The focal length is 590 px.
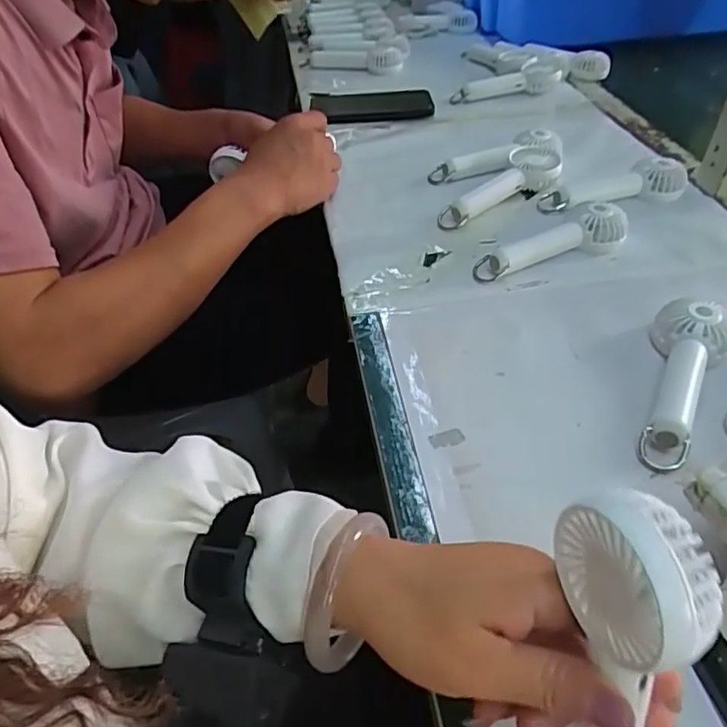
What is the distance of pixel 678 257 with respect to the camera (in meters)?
0.558

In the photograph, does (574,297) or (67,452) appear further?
(574,297)

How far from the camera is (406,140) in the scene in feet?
2.451

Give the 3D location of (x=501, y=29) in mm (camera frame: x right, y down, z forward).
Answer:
(247, -596, 1052)

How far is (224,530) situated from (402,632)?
102mm

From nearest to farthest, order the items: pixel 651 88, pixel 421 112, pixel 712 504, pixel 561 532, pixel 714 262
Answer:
pixel 561 532 < pixel 712 504 < pixel 714 262 < pixel 421 112 < pixel 651 88

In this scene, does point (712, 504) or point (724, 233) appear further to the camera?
point (724, 233)

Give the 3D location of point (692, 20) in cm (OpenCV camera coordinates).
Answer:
(57.5, -59.9, 102.4)

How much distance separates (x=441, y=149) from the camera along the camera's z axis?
0.695 m

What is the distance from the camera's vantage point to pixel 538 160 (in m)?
0.632

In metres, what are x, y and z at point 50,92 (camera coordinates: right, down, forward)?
(-0.291, -0.252, 0.557)

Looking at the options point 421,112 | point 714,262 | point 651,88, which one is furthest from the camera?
point 651,88

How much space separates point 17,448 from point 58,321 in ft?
0.606

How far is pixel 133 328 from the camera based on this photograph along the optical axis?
1.605ft

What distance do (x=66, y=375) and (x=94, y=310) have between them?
2.32 inches

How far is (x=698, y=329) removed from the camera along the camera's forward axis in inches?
17.13

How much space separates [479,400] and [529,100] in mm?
614

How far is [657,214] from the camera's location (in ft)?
1.989

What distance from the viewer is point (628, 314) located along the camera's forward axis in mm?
493

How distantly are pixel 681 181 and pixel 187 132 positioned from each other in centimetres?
63.2

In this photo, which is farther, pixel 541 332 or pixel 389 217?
pixel 389 217

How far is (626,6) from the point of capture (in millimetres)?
1007

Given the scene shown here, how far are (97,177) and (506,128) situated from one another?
0.494 m
